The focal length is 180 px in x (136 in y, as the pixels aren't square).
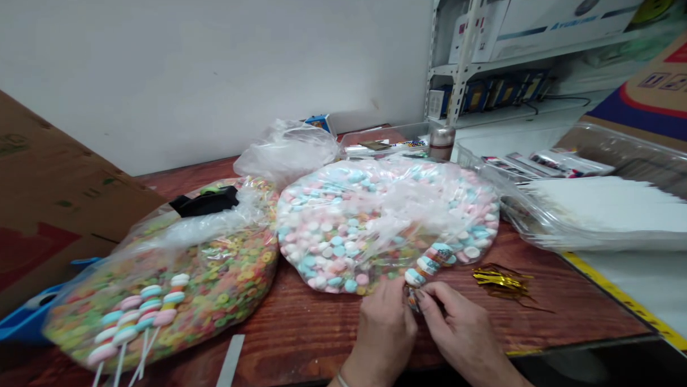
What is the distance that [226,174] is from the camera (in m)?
0.997

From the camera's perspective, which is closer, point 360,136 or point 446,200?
point 446,200

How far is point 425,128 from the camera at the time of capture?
29.39 inches

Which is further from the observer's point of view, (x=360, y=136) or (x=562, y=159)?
(x=360, y=136)

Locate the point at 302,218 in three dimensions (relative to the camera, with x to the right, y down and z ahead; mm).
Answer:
(-97, 79, 432)

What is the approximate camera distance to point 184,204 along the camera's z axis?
0.469 m

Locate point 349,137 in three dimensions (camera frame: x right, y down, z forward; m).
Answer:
(0.032, -0.396, 0.927)

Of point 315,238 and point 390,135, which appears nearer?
point 315,238

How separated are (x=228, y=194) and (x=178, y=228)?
0.450 feet

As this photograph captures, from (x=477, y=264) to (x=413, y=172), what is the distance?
0.968 feet

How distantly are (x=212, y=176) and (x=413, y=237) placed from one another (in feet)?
3.622

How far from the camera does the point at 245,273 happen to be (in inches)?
14.21

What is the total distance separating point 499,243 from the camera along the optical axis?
36.5cm

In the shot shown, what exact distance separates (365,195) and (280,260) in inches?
11.68

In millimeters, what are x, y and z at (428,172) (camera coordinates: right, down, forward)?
(212, -69, 428)

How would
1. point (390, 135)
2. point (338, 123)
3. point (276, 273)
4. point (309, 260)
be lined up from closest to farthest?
point (309, 260), point (276, 273), point (390, 135), point (338, 123)

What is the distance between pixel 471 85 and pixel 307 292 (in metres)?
1.282

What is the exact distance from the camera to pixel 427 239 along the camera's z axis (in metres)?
0.372

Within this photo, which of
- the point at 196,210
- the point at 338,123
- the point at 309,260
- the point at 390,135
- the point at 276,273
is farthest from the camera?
the point at 338,123

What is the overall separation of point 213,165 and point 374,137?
39.81 inches

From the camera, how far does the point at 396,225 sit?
32.6 cm

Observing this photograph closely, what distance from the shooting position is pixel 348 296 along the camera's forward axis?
0.349 m

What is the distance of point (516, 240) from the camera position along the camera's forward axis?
1.204 feet
